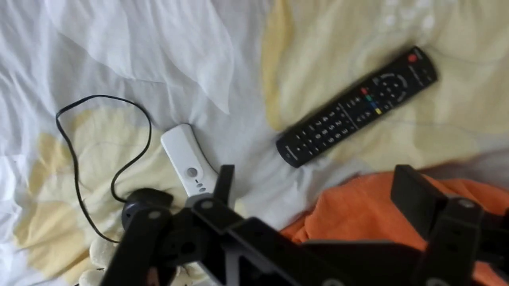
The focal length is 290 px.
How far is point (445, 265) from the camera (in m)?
0.075
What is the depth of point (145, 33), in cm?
38.3
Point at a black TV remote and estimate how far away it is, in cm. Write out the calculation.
Position in the image: (358, 107)
Edges: (282, 157), (430, 60)
Size in the image = sqrt((430 - 282)^2 + (157 - 60)^2) = 177 px
Real size ≈ 21.2 cm
Depth = focal length * real size / size in the image = 290 * 21.2 / 177 = 34.7 cm
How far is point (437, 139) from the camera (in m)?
0.366
